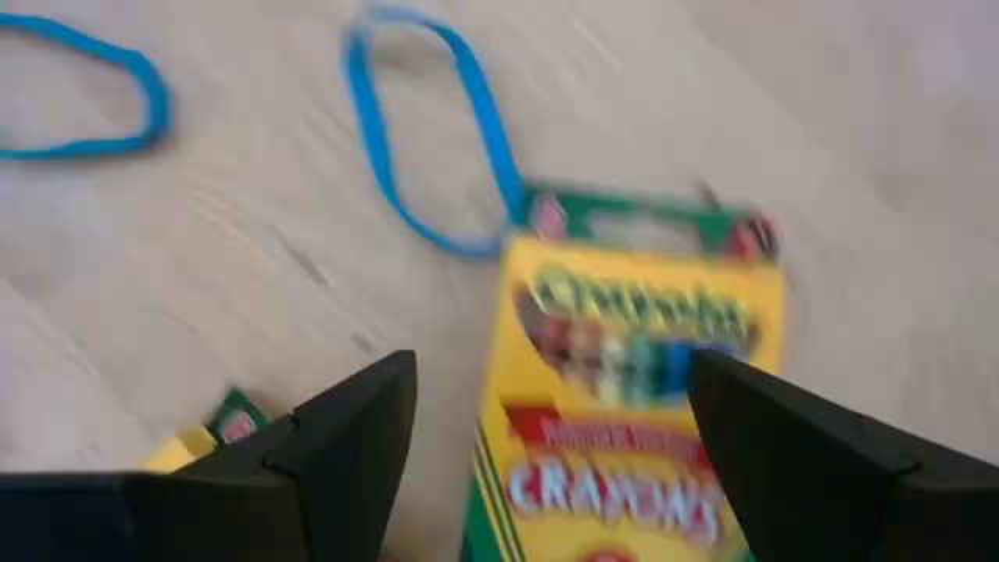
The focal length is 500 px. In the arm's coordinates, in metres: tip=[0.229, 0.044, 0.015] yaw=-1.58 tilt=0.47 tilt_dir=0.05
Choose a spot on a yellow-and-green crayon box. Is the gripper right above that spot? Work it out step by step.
Yellow-and-green crayon box: at (648, 422)
Where the gripper would land: (546, 363)
Gap right in the image ≈ 0.026 m
Gap up in the image ≈ -0.014 m
Image right, in the arm's axes = (cos(yaw), sin(yaw)) = (cos(-1.58), sin(-1.58)) = (-0.009, -1.000)
Image up, in the arm's axes = (-sin(yaw), cos(yaw)) = (1.000, -0.009)
Move = gap right * image right + gap up * image up = 0.026 * (-0.009, -1.000) + (-0.014) * (1.000, -0.009) = (-0.014, -0.026) m
Goal = tip + move = (0.229, 0.044) + (-0.014, -0.026) = (0.215, 0.018) m
Length of the move = sqrt((-0.014)^2 + (-0.026)^2) = 0.030 m
Lined up (within 0.02 m)? 0.030 >= 0.02, so no
